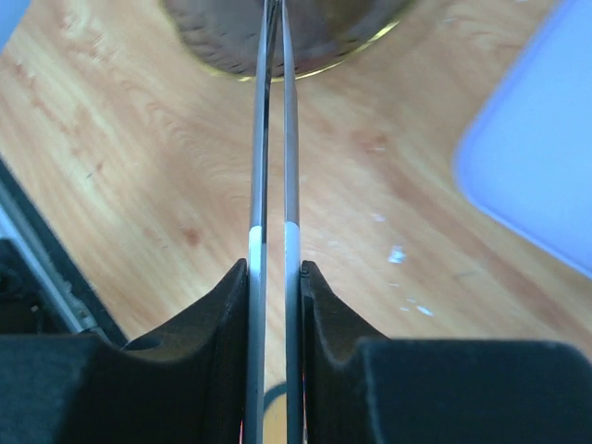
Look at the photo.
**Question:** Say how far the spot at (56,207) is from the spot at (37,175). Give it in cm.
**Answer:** Roughly 4.8 centimetres.

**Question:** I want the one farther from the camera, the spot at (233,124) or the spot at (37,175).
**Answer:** The spot at (37,175).

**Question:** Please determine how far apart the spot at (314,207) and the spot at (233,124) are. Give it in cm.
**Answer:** Roughly 10.3 centimetres.

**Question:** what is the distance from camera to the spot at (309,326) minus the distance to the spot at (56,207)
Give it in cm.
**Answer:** Roughly -31.9 centimetres.

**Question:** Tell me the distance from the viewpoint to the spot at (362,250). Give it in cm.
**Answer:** Roughly 29.1 centimetres.

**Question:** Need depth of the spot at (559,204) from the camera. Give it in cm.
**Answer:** Roughly 24.6 centimetres.

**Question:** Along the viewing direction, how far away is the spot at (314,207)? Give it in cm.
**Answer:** Roughly 30.6 centimetres.

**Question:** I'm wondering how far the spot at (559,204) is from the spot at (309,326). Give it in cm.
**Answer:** Roughly 22.9 centimetres.

